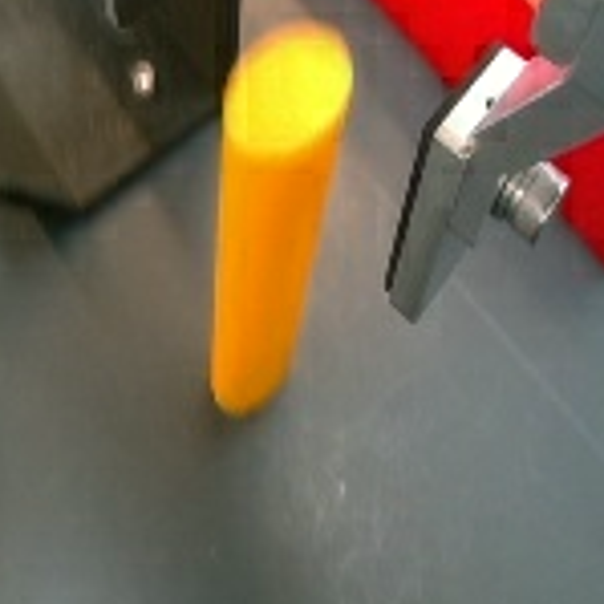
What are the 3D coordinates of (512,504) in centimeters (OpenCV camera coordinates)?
(6.8, 4.9, 21.8)

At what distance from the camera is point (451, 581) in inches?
8.09

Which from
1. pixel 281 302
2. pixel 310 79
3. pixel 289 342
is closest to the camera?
pixel 310 79

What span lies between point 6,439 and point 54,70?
118mm

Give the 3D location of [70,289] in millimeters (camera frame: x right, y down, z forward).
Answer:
(-84, -3, 222)

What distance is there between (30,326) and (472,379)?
15.7 cm

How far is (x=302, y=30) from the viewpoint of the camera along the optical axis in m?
0.289

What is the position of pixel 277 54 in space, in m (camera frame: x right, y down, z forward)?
(-0.006, -0.042, 0.140)

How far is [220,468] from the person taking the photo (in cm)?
20.7

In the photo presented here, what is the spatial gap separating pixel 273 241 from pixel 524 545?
0.122 m

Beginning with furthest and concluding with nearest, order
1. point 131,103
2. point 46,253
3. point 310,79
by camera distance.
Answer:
point 131,103, point 46,253, point 310,79

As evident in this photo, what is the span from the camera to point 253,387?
0.203m

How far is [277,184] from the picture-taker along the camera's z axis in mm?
135

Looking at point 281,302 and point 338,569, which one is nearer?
point 281,302

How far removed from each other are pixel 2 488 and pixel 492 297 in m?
0.180

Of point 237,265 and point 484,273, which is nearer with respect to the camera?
point 237,265

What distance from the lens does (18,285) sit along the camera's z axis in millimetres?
220

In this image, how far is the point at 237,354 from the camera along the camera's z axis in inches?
7.39

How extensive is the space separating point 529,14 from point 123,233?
6.49 inches

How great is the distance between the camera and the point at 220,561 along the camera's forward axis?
0.645 ft

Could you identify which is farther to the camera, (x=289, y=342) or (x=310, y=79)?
(x=289, y=342)

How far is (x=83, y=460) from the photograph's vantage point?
0.659 feet

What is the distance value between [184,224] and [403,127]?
101 millimetres
